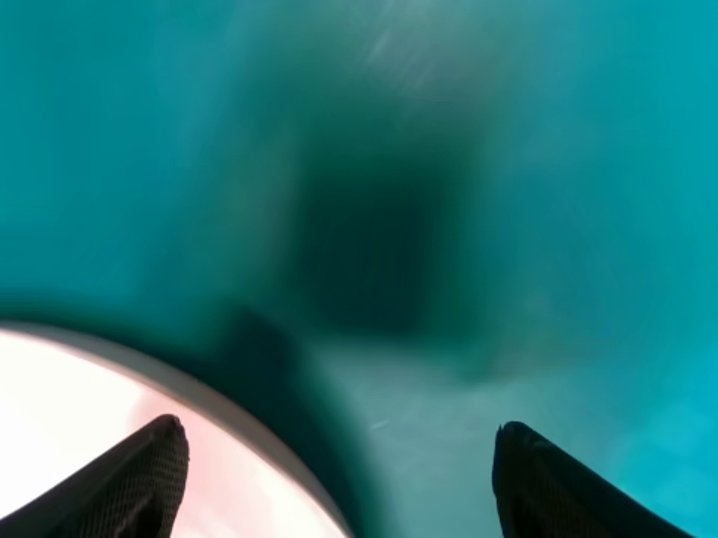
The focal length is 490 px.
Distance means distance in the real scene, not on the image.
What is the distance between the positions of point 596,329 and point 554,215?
0.091ft

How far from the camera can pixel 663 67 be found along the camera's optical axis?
0.10 meters

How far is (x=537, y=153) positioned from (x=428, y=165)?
22 millimetres

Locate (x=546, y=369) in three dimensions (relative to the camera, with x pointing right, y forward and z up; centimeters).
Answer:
(4.3, 11.2, -2.3)

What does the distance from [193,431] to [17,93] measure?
3.24 inches

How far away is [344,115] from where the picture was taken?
99 mm

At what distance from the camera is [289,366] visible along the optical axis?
114 millimetres

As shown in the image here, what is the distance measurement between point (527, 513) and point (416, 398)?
0.124 ft

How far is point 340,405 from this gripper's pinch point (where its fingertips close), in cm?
2.1

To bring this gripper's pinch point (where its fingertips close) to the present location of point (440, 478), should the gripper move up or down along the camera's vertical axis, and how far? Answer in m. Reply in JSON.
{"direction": "down", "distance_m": 0.018}

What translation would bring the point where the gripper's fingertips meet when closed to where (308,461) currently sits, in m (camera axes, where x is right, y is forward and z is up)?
(-0.008, 0.025, -0.014)

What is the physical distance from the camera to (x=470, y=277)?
10.7 centimetres

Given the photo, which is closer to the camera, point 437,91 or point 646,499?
point 437,91

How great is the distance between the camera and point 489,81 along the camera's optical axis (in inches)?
3.80

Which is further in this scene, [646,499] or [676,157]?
[646,499]

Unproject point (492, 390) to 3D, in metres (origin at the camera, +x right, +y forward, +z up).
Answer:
(0.031, 0.113, -0.028)

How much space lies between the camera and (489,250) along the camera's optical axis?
0.346 feet

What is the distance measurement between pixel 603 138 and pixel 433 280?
0.146 ft

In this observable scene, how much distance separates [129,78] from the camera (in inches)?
3.90

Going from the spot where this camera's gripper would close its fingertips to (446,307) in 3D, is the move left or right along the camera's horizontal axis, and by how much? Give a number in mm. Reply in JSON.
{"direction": "right", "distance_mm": 24}

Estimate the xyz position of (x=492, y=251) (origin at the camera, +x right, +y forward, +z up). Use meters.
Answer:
(0.029, 0.105, 0.004)

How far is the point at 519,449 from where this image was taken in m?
0.08

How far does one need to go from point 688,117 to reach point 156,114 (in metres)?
0.11

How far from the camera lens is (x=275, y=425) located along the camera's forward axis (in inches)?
4.63
